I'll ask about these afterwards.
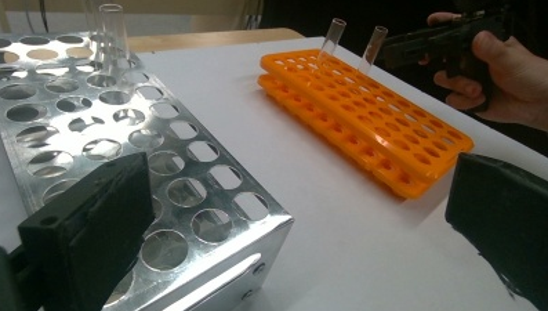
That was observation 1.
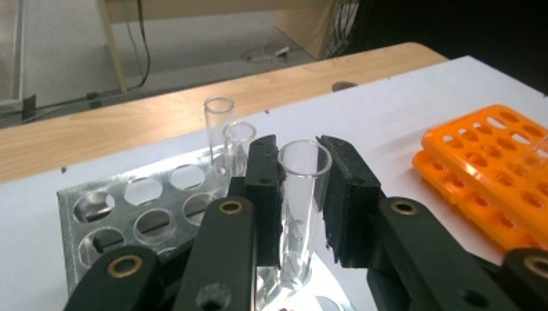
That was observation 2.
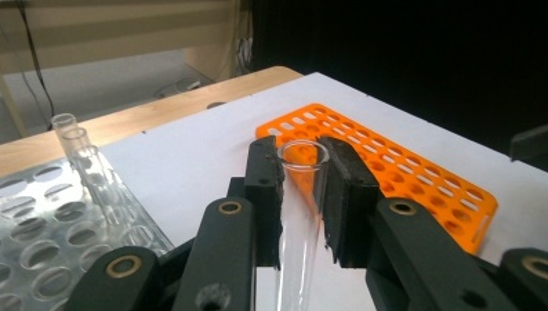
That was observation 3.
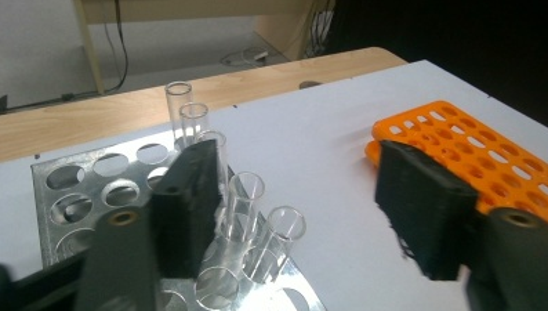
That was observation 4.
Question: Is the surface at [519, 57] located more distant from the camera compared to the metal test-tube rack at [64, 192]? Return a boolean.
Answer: true

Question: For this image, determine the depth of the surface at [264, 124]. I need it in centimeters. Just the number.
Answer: 34.1

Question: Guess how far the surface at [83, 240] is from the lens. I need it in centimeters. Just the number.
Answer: 13.6

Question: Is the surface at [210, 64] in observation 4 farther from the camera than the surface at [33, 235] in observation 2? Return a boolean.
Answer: true

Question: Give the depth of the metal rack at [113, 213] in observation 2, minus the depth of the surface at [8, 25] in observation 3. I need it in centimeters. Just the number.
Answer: -97.7

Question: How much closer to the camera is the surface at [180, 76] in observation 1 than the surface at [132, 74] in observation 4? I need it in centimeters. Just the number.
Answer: 122.2

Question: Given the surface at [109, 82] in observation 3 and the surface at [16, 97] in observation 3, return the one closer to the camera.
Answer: surface at [16, 97] in observation 3

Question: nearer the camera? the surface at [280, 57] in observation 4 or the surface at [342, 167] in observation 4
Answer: surface at [342, 167] in observation 4

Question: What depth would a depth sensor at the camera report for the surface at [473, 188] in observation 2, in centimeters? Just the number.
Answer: 23.5

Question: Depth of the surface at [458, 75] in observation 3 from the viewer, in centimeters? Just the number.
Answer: 98.6

